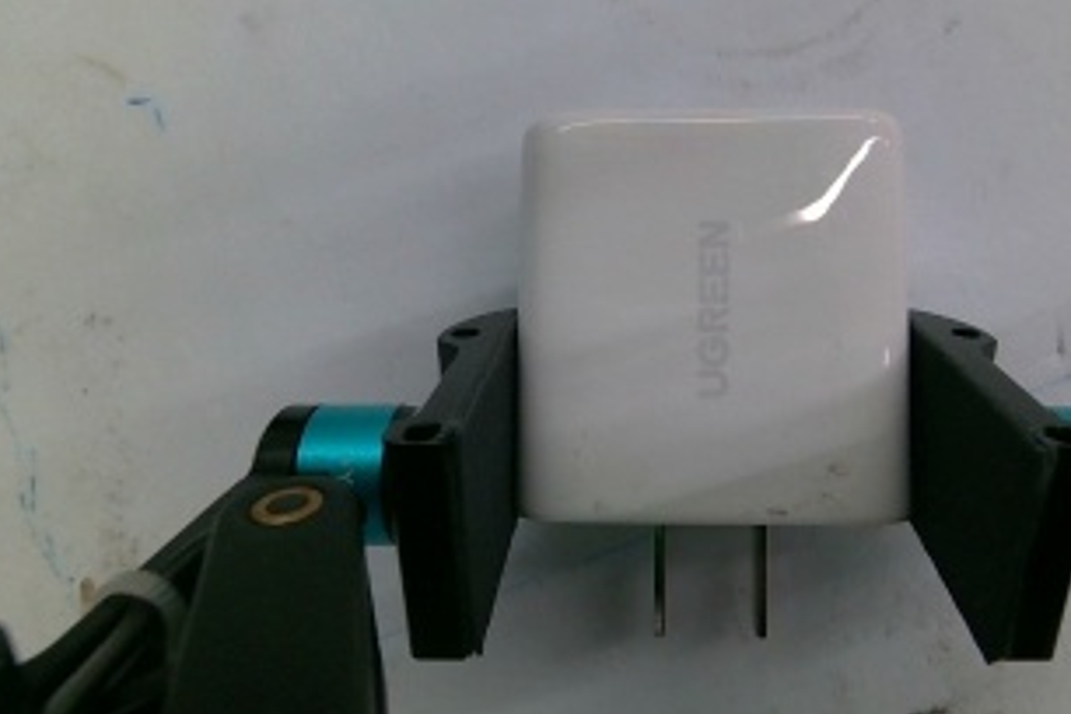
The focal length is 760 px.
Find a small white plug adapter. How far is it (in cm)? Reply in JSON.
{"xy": [715, 302], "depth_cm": 7.9}
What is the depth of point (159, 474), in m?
0.116
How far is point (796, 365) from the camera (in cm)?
7.9
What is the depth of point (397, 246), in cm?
11.7
